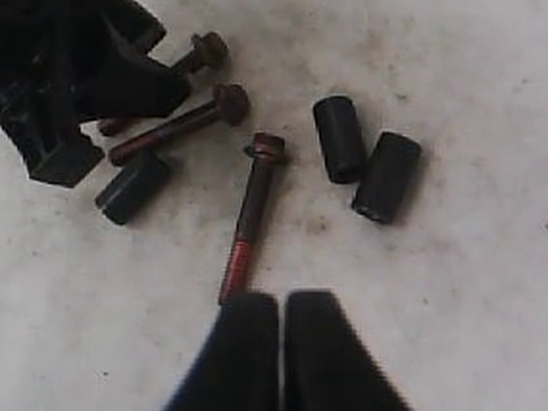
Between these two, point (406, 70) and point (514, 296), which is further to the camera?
point (406, 70)

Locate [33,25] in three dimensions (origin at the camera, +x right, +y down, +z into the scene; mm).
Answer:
(-89, -66, 345)

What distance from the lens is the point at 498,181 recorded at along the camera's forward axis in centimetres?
36.6

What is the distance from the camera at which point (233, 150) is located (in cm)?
42.6

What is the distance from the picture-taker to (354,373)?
0.317 ft

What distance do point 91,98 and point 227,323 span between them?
0.966ft

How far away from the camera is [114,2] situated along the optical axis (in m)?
0.41

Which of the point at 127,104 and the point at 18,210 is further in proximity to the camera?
the point at 18,210

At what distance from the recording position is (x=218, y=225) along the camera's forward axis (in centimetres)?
41.7

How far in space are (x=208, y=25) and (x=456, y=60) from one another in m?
0.13

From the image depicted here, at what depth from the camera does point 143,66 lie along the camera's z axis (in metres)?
0.39

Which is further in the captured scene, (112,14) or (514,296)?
(112,14)

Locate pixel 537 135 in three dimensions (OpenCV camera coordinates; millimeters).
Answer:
(102, -27, 365)

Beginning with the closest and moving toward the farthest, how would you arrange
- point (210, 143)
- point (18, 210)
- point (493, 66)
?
point (493, 66)
point (210, 143)
point (18, 210)

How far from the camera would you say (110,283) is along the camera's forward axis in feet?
1.42

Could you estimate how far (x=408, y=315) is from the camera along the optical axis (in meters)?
0.37

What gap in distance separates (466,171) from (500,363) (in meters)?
0.07

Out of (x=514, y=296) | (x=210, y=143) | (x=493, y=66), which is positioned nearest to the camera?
(x=514, y=296)

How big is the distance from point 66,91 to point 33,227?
5.40 inches

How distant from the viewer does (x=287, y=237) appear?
399mm

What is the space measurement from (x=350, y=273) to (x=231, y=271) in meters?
0.05

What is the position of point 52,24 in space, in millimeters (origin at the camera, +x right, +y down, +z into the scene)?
(-82, -67, 346)

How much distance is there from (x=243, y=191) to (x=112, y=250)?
69mm
